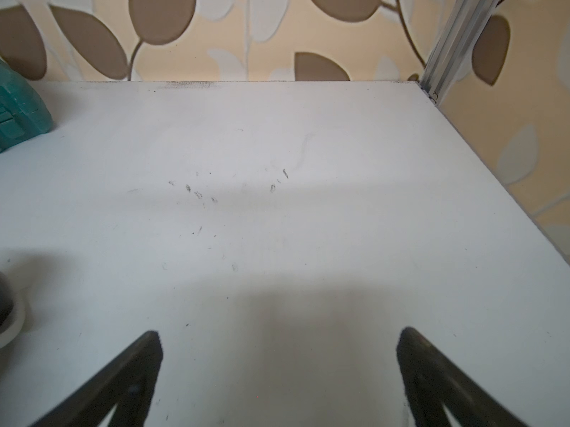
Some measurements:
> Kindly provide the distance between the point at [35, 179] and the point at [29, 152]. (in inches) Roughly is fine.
2in
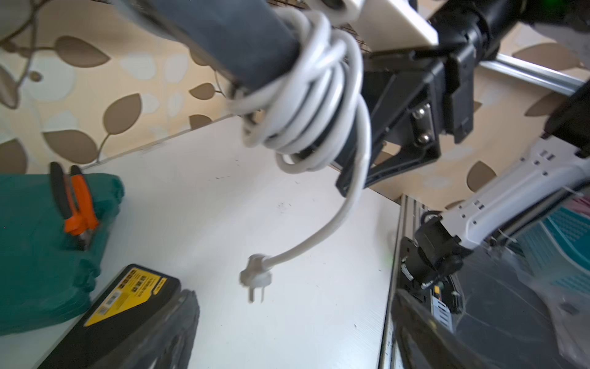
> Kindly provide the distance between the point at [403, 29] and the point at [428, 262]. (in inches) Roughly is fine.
17in
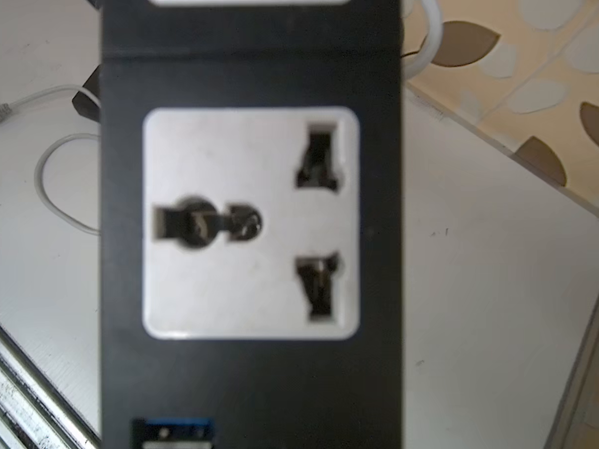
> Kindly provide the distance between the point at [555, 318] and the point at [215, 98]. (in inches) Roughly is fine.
25in
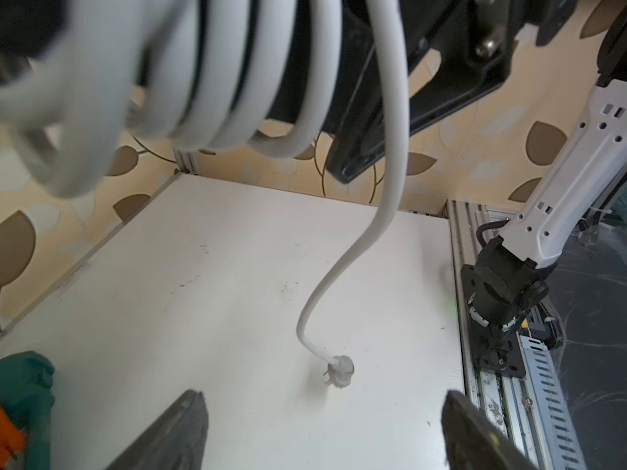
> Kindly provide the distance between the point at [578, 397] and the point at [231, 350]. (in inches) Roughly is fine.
19in
